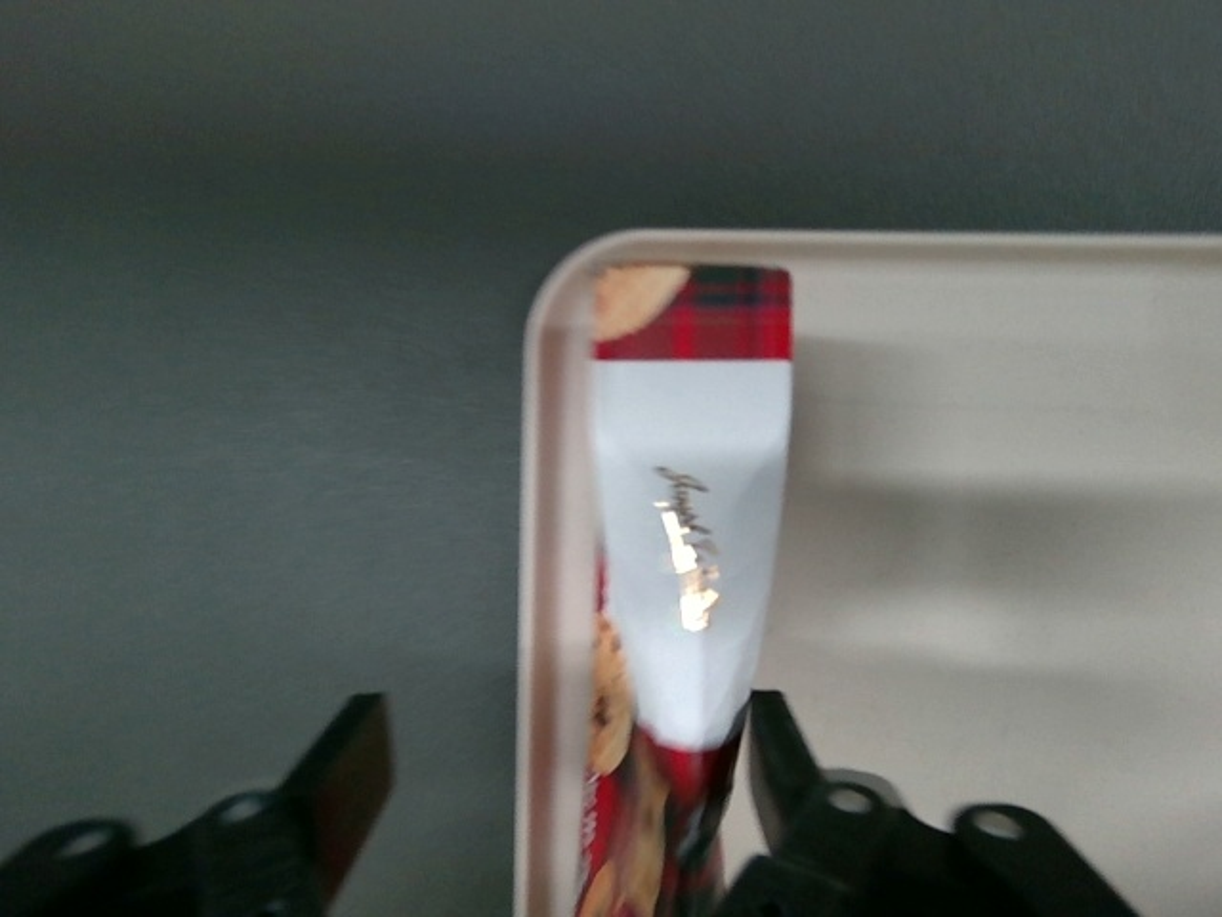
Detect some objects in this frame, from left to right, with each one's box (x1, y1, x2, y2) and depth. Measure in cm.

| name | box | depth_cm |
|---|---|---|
| beige plastic tray | [516, 231, 1222, 917] | 22.2 |
| red white cookie package | [575, 266, 792, 917] | 14.2 |

